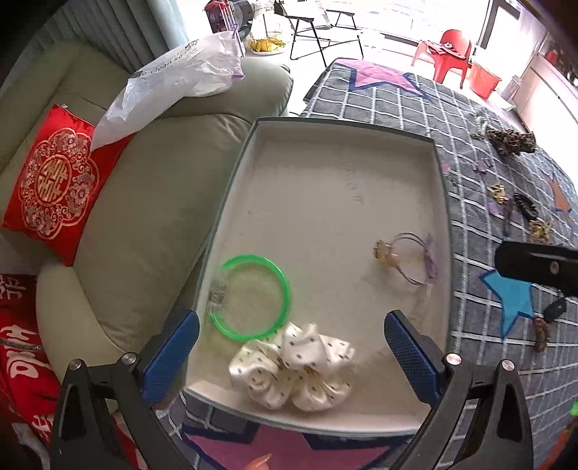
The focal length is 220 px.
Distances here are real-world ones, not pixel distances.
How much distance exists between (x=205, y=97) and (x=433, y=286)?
1.811ft

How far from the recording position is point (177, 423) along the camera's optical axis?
0.531 feet

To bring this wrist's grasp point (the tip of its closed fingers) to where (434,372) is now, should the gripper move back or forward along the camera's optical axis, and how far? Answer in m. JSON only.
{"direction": "back", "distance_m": 0.071}

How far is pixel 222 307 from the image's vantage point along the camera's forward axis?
0.636 feet

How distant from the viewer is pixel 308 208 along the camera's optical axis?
0.713 feet

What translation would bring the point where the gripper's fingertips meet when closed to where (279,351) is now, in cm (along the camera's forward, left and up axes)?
(1.6, 0.8, -3.9)

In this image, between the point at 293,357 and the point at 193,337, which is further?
the point at 293,357

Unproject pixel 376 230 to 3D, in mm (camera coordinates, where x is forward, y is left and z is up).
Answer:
(203, -82, 16)

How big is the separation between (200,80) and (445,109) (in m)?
0.472

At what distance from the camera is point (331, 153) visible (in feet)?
0.774

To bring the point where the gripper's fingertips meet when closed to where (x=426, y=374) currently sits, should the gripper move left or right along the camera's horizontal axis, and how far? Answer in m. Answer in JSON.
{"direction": "right", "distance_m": 0.052}

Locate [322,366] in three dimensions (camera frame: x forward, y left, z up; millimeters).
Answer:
(141, -22, -84)

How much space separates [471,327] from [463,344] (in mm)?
20

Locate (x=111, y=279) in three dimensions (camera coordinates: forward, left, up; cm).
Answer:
(32.8, 35.2, -6.4)

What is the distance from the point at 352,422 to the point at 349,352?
0.067 m

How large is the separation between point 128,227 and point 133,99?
35.5 centimetres

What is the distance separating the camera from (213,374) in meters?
0.166

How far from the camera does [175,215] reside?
36.1 centimetres

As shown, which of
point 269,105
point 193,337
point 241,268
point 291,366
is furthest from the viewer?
point 269,105

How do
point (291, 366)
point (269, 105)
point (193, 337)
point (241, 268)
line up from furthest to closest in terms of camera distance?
1. point (269, 105)
2. point (241, 268)
3. point (291, 366)
4. point (193, 337)

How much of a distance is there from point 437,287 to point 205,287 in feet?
0.688

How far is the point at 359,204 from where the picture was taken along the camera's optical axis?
21.3 centimetres

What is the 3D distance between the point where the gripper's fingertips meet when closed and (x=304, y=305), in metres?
0.061

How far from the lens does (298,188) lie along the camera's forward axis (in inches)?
8.89

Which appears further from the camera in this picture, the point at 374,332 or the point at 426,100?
the point at 426,100

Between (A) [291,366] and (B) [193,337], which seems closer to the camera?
(B) [193,337]

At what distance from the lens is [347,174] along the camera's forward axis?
226 millimetres
